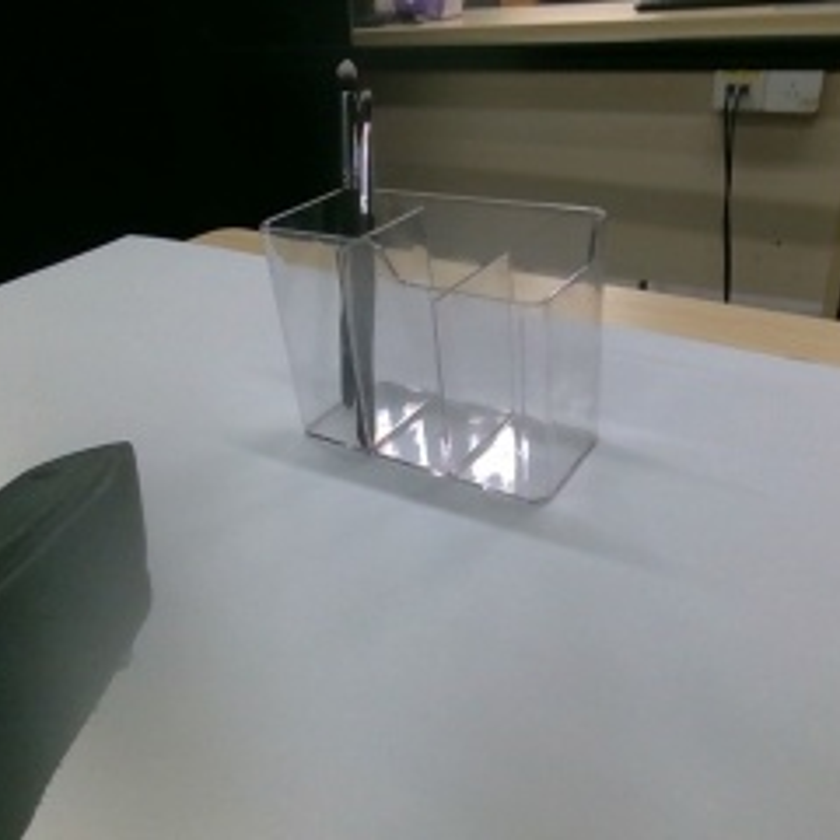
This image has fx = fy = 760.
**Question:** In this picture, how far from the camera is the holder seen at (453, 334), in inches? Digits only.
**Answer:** 10.9

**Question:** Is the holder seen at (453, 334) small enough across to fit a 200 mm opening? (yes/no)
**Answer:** yes

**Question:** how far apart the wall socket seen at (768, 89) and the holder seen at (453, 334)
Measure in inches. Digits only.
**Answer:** 49.4

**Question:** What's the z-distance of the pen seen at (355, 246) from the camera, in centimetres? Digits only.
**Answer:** 28.2

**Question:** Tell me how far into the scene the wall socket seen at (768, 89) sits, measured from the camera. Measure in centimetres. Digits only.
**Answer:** 127.6

